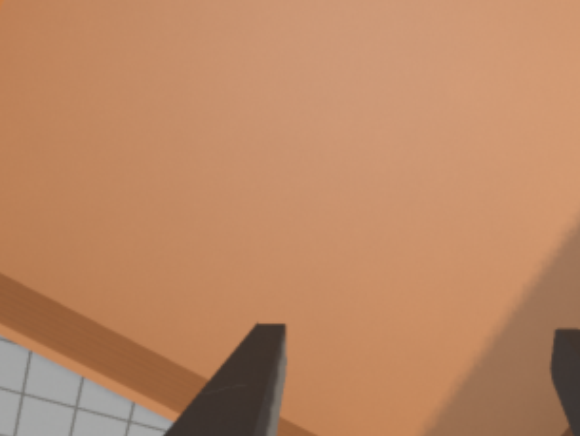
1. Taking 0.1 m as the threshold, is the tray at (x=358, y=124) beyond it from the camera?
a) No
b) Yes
b
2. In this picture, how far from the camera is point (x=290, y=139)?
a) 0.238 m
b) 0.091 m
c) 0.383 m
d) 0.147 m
a
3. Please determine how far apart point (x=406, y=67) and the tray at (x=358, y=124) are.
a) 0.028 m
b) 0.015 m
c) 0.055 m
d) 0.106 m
a
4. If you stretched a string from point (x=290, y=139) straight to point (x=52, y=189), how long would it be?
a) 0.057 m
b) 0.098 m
b
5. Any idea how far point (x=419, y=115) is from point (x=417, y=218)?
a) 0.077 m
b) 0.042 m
b
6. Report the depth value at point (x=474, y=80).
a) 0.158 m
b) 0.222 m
b
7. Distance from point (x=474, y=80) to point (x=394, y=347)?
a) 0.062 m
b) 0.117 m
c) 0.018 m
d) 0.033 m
b
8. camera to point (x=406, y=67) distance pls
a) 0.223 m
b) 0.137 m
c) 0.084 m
a
